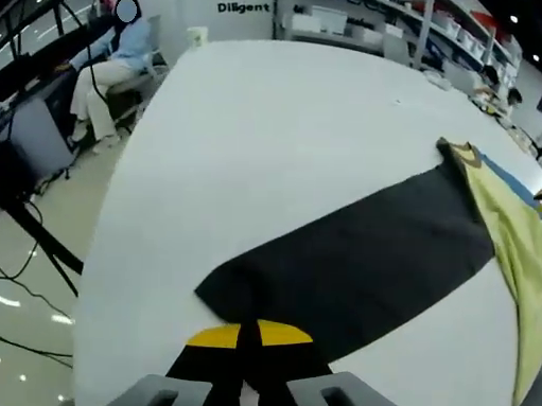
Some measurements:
In this picture, how far from the camera is pixel column 325, row 303 in millimetres? No need to be exact. Number only.
137

Please tell me the depth of the white table seen at column 256, row 124 as seen from the camera. I need it in millimetres. No need to be exact. Number only.
272

camera to pixel column 227, row 299 distance pls
I need it in millimetres. No need to be exact. Number only.
134

How long would a straight line from the seated person seen at column 112, row 67 to the white table seen at column 256, row 124 be in millimetres? No need to be exact. Number only.
1599

What distance is the seated person seen at column 112, row 67 from the camera at in millimetres? No need to be exact. Number only.
1077

Please verify whether the lens is less than 97 mm from pixel column 400, row 271.
no

Is pixel column 384, row 159 out past 350 mm from the camera?
no

From the camera's point of view, how much farther is pixel column 387, row 126 than pixel column 338, row 198 in millimetres? No need to be exact. Number only.
110

